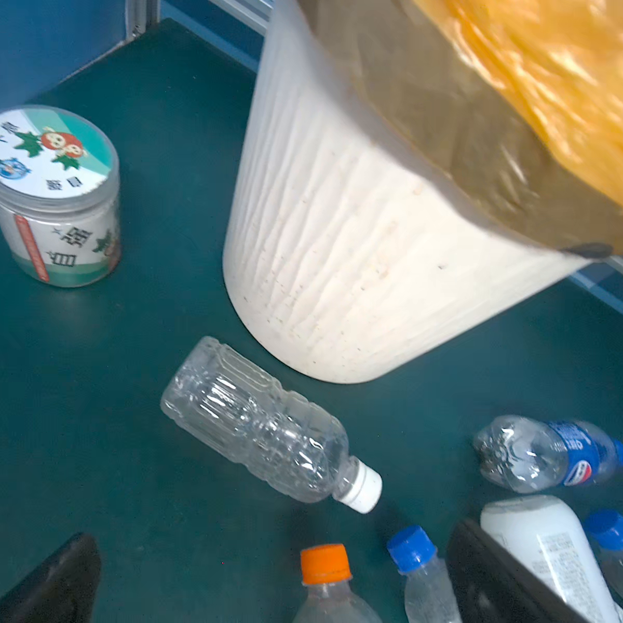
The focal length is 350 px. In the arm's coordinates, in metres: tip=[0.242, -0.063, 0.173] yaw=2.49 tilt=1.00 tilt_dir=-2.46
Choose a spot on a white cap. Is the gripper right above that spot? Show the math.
White cap: at (362, 496)
Going straight down, the gripper lands at: (181, 533)
Gap right in the image ≈ 0.113 m
Gap up in the image ≈ 0.021 m
Image right, in the arm's axes = (cos(yaw), sin(yaw)) = (cos(2.49), sin(2.49)) = (-0.795, 0.606)
Image up, in the arm's axes = (-sin(yaw), cos(yaw)) = (-0.606, -0.795)
Move = gap right × image right + gap up × image up = 0.113 × (-0.795, 0.606) + 0.021 × (-0.606, -0.795) = (-0.103, 0.052) m
Target = tip + move = (0.242, -0.063) + (-0.103, 0.052) = (0.139, -0.011) m
Length of the move = √((-0.103)² + 0.052²) = 0.115 m
Lined up (within 0.02 m)? 0.115 ≥ 0.02, so no
